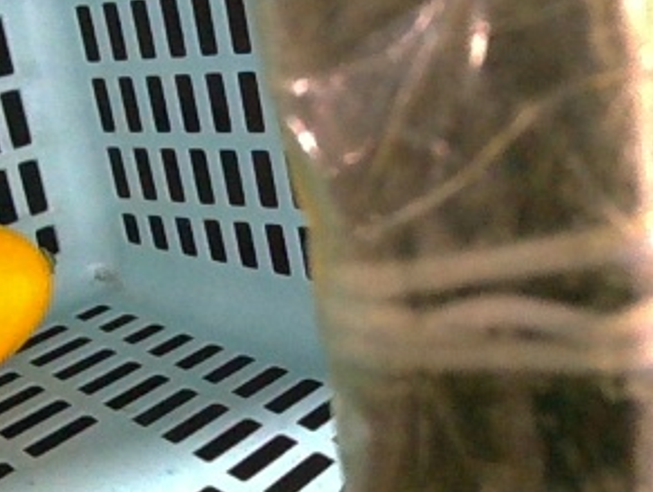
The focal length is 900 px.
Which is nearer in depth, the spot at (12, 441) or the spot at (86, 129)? The spot at (12, 441)
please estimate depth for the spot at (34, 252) 307 mm
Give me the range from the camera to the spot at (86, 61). 331 mm
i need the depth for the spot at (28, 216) 344 mm
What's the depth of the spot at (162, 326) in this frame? 333 mm
